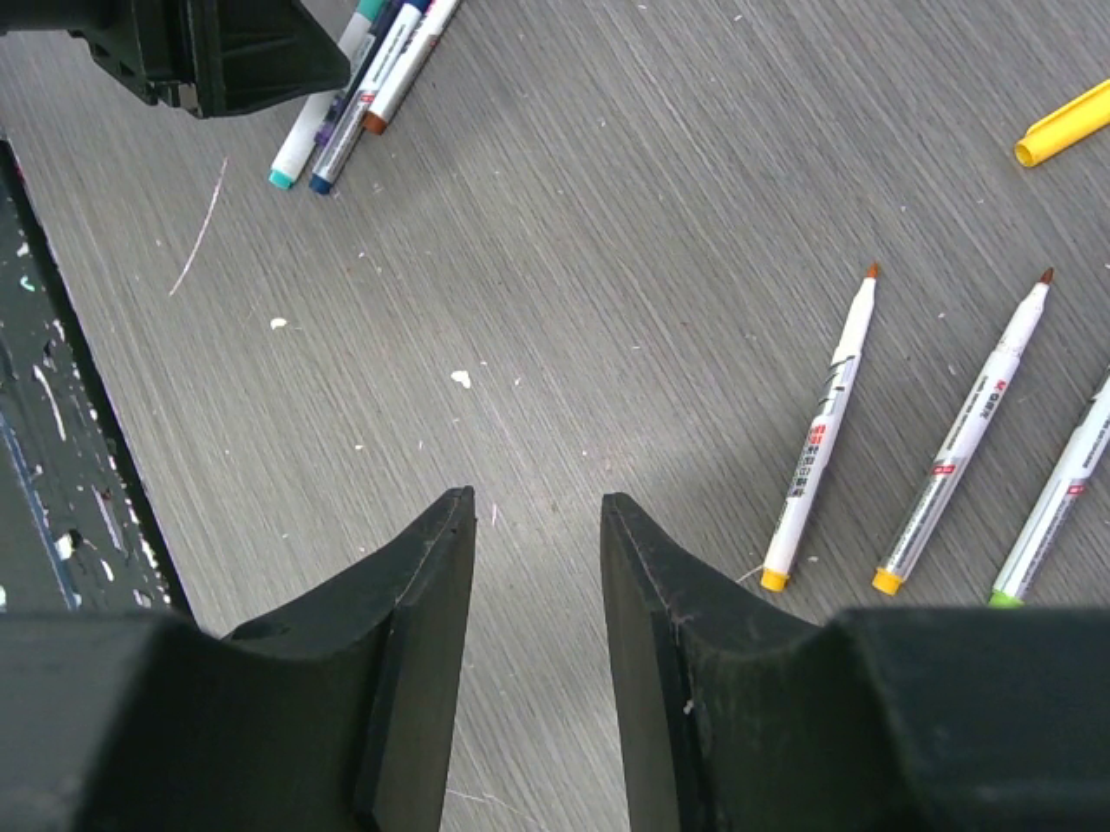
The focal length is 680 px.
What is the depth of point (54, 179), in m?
0.396
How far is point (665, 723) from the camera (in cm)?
6.7
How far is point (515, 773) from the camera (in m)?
0.303
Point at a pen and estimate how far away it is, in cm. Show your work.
Location: (949, 463)
Edges: (883, 591), (1052, 269)
Apparent span = sqrt((1052 - 883)^2 + (591 - 269)^2) = 364 px
Actual span ≈ 13.6 cm
Distance = focal length * actual span / apparent span = 680 * 13.6 / 364 = 25.4 cm
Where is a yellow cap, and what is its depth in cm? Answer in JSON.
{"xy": [772, 579], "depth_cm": 26.8}
